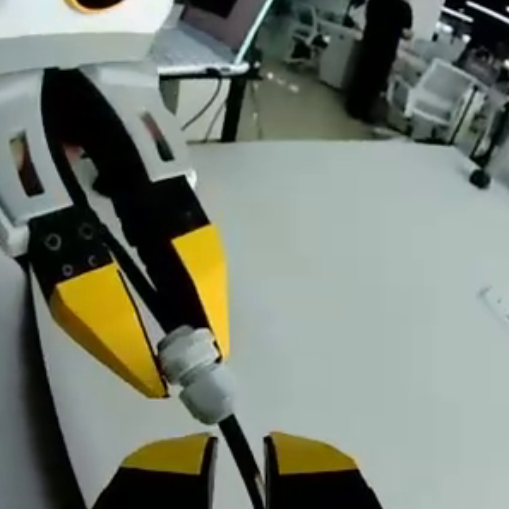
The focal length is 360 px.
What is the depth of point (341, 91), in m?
3.571
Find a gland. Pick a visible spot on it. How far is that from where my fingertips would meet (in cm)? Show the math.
Where the fingertips would meet: pixel (238, 425), depth ≈ 12.5 cm
Gland: pixel (191, 353), depth ≈ 11.4 cm
Ahead = object depth - fingertip depth = 11.4 - 12.5 = -1.1 cm
Right of the fingertips ≈ -1.6 cm
Down from the fingertips ≈ -3.1 cm
Straight-line distance = √(ahead² + right² + down²) = √((-1.1)² + (-1.6)² + (-3.1)²) = 3.7 cm
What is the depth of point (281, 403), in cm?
30.0
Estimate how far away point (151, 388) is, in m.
0.113
